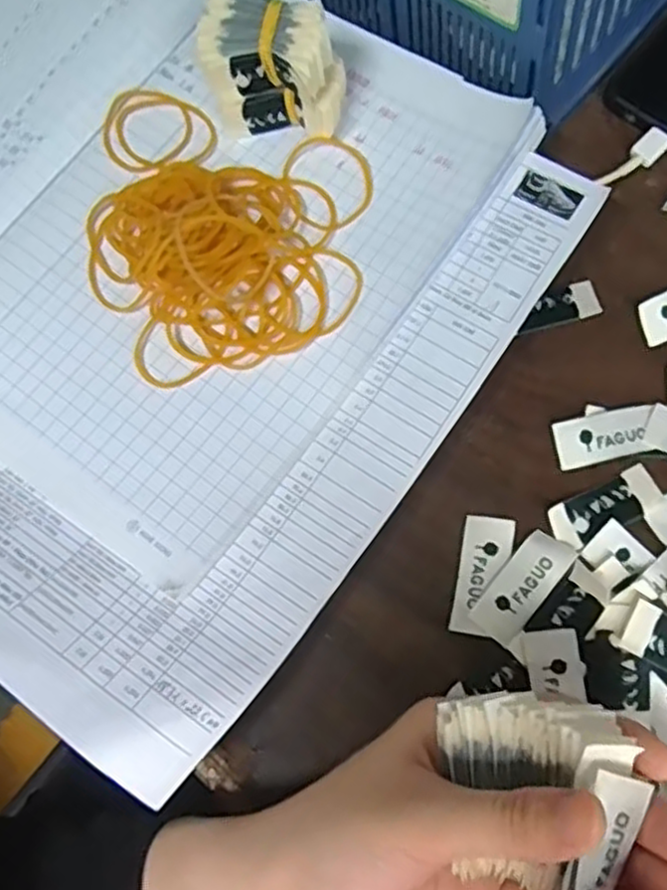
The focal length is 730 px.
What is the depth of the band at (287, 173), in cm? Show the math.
Edge pixels: (301, 141), (363, 213)
Real span ≈ 4.1 cm
Apparent span = √((363 - 301)² + (213 - 141)²) = 95 px
Depth = focal length · real span / apparent span = 730 · 4.1 / 95 = 31.5 cm
